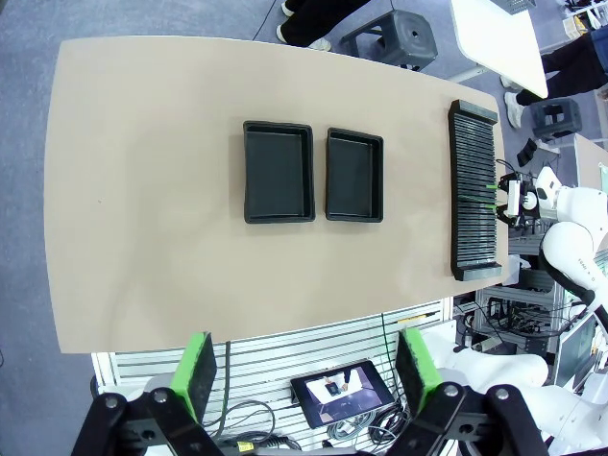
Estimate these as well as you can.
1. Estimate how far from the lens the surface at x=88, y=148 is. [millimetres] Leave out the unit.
520
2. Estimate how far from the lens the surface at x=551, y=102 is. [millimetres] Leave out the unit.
2337
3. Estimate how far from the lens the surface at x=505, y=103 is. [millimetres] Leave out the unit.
2353
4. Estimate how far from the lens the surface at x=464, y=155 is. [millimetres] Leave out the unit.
848
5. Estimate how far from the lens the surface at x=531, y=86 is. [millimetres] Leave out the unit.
1074
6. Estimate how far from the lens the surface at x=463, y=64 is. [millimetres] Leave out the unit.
2119
